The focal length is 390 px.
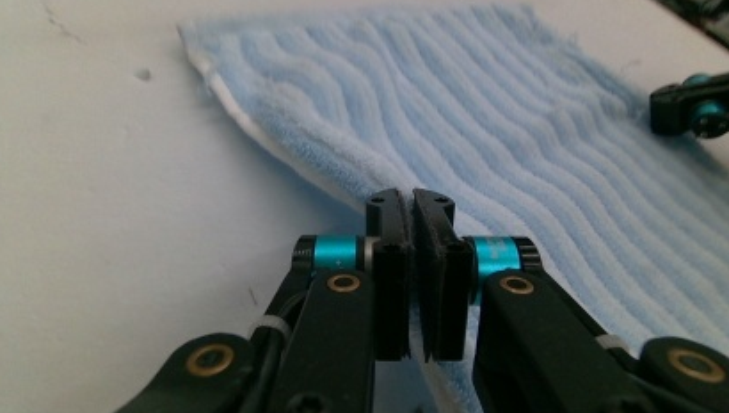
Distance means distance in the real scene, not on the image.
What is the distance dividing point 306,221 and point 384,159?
3.8 centimetres

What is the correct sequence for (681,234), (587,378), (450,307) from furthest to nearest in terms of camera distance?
(681,234) > (450,307) > (587,378)

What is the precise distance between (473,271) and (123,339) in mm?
89

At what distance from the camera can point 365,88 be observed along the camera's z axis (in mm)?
178

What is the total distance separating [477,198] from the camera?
158 millimetres

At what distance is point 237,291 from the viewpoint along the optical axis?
11.4 cm

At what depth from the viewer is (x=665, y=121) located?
0.23 metres

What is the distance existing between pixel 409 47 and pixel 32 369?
203 mm

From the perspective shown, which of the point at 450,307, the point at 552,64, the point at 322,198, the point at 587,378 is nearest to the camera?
the point at 587,378

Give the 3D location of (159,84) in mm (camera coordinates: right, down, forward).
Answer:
(-81, -48, 152)

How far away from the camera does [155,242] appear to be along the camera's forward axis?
115 mm

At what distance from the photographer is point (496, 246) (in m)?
0.08

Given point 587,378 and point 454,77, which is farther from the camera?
point 454,77

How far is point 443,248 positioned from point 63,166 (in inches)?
4.75

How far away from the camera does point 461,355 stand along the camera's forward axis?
0.08 metres

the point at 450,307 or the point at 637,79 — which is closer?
the point at 450,307

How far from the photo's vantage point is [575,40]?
296 mm

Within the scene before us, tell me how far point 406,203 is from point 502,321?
5.6cm

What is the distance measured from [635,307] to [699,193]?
11.0 centimetres

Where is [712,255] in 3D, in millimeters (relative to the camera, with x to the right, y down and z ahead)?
(164, 23, 179)

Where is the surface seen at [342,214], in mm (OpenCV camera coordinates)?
(-7, 3, 129)

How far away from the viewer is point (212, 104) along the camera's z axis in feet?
0.50
